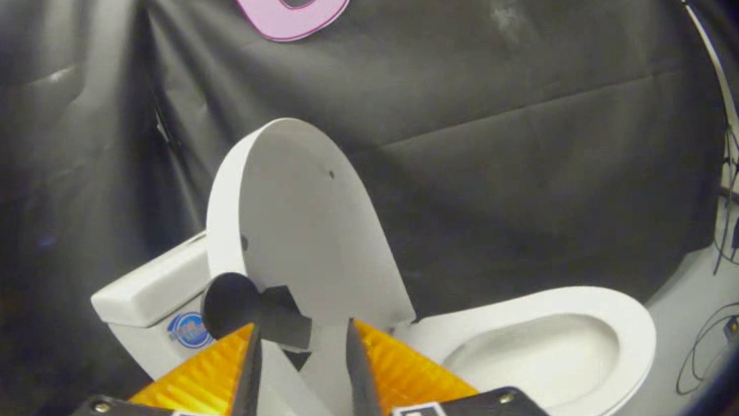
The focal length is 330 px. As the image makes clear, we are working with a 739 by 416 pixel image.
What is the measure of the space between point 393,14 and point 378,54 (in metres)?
0.109

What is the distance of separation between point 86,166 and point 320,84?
1.789 ft

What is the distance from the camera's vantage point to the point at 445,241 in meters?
0.761

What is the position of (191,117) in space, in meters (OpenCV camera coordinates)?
(-0.404, -0.244, 0.664)

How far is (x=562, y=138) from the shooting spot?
1.958ft

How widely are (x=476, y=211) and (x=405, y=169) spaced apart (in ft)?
0.622

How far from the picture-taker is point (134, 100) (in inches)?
22.12

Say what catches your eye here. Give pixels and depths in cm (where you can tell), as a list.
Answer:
- tank (148, 292): 22.2 cm
- pale floor (687, 300)
- seat ring (622, 325)
- black cloth wall (505, 128): 62.8 cm
- open bowl (536, 355): 42.6 cm
- black round knob (235, 303)

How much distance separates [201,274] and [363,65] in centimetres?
58.4

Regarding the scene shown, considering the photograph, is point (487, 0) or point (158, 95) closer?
point (487, 0)

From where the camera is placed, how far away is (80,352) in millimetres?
404

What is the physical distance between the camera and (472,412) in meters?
0.070

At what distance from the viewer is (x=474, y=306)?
81.2 cm

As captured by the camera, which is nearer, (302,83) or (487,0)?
(487,0)

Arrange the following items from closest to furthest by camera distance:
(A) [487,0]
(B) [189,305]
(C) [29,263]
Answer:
(B) [189,305], (C) [29,263], (A) [487,0]

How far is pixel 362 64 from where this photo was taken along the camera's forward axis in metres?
0.650

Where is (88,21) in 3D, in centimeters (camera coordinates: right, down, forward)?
(-66.1, -54.6, 46.7)

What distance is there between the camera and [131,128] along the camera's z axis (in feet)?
1.802
